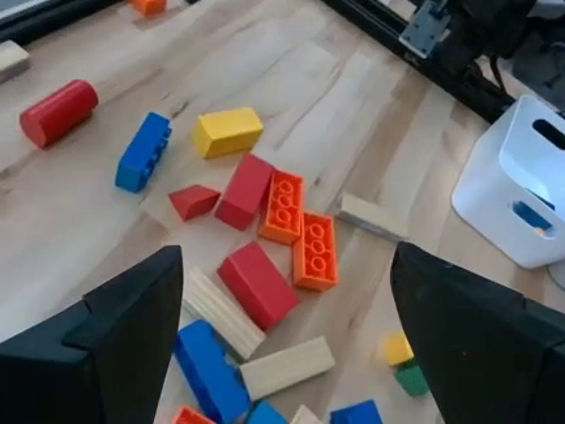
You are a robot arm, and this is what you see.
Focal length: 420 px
Okay, the red block at <259, 286> versus the blue brick at <218, 389>: which one's closer to the camera?
the blue brick
Could you estimate how far the wooden block at <273, 372> is from the camera, in mm?
approx. 303 mm
Give your best guess for how wide the red block at <259, 286> is. [mm]
approx. 38 mm
Estimate the physical length of the red block at <259, 286> from the picture. [mm]
approx. 60 mm
